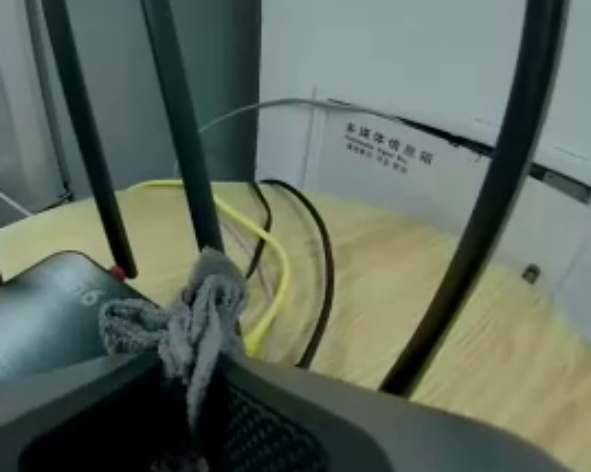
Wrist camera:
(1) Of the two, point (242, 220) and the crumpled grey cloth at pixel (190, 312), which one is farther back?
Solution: point (242, 220)
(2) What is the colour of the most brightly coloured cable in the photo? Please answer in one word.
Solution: Yellow
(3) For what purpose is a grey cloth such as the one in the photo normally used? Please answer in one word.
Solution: Cleaning
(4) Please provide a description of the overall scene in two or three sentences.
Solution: The photo shows a light wooden surface on which several cables lie, including a yellow one and black ones. In the foreground, a crumpled grey cloth rests against a dark object with a textured panel, and long black rods resembling antennas rise through the view. Behind the surface is a white panel bearing printed Chinese characters, beside a grey vertical surface.
